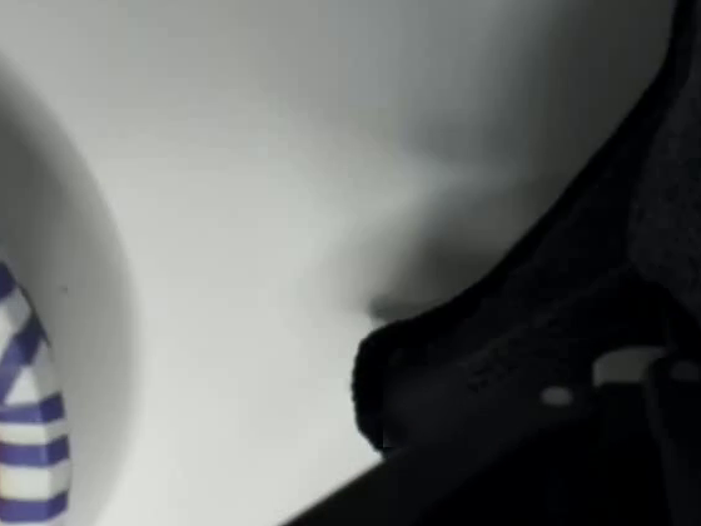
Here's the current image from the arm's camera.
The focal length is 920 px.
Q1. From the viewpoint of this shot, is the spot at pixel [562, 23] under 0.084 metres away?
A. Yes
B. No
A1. B

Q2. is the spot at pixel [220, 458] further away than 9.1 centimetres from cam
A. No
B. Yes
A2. B

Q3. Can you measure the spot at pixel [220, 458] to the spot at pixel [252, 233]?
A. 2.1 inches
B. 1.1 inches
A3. A

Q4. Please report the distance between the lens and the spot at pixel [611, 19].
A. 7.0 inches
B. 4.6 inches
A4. A

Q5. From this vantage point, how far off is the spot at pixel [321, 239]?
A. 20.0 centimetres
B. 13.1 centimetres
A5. A

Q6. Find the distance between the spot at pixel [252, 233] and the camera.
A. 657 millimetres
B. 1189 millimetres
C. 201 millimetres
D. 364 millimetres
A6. C

